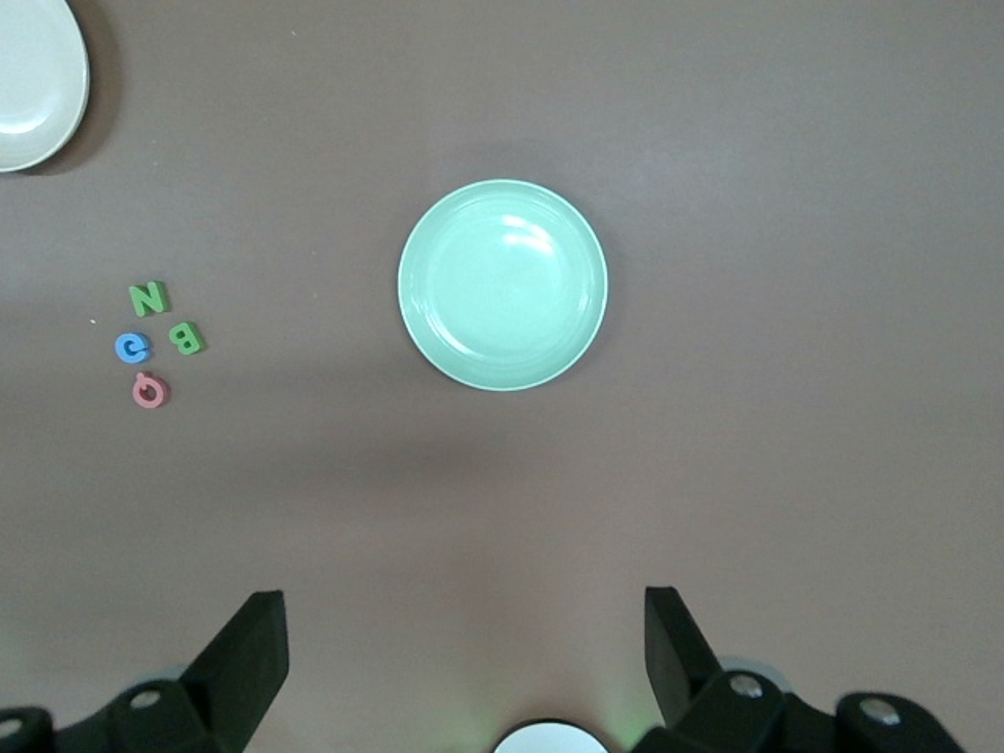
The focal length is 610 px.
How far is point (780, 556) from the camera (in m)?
0.640
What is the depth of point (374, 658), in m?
0.685
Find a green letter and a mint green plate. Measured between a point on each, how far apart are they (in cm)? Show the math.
Green letter: at (148, 298), depth ≈ 60.7 cm
Mint green plate: at (504, 267), depth ≈ 59.2 cm
Offset in the image plane ≈ 36.0 cm
Depth offset = 60.7 - 59.2 = 1.5 cm
Straight-line distance = sqrt(offset in the image plane^2 + depth offset^2) = sqrt(36.0^2 + 1.5^2) = 36.0 cm
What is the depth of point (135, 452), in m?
0.649
